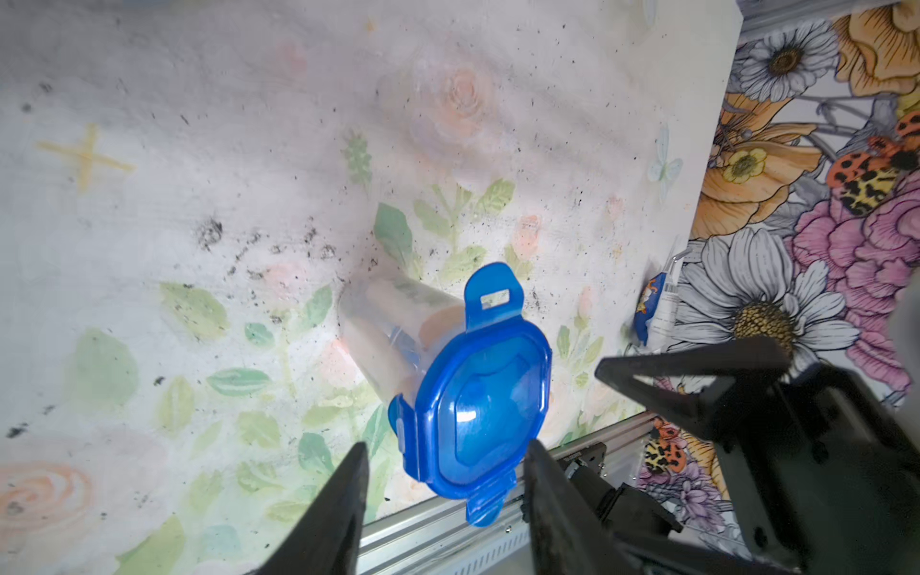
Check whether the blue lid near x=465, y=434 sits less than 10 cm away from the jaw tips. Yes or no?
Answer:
Yes
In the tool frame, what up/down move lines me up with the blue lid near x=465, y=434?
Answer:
4.0 cm down
